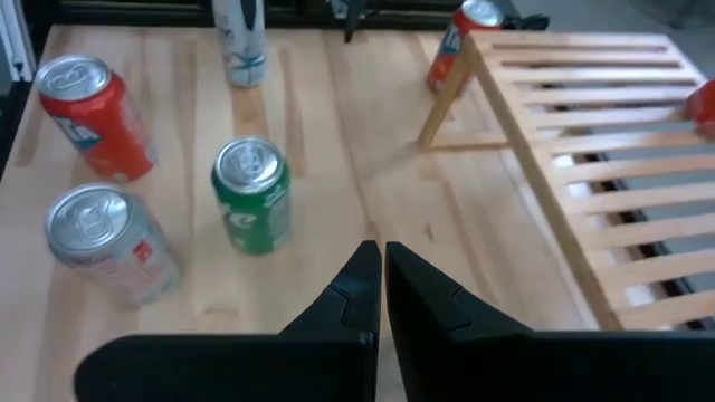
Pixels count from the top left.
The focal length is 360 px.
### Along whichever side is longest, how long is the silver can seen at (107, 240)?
12.3 centimetres

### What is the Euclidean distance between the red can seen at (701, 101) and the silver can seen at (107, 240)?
50.1 centimetres

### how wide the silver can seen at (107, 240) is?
6.4 centimetres

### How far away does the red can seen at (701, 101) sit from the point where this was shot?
32.3 centimetres

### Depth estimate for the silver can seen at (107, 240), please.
24.6 centimetres

